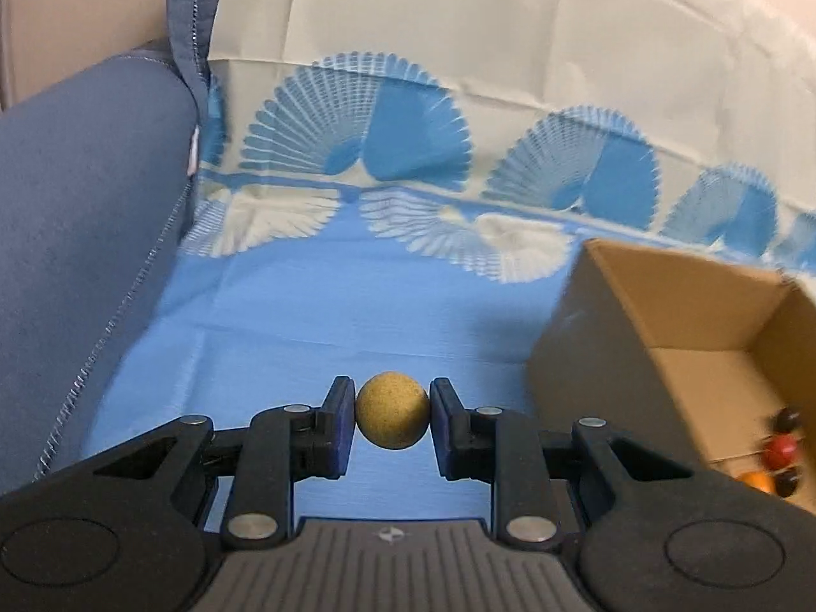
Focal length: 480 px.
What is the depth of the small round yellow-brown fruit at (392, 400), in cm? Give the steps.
Real size ≈ 2.4 cm
Opposite edges: (392, 371), (392, 450)
Size in the image = 450 − 371 = 79 px
Distance from the camera = focal length × real size ÷ size in the image = 480 × 2.4 ÷ 79 = 14.6 cm
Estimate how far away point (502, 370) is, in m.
0.401
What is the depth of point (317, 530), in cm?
6.2
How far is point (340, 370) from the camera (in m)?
0.370
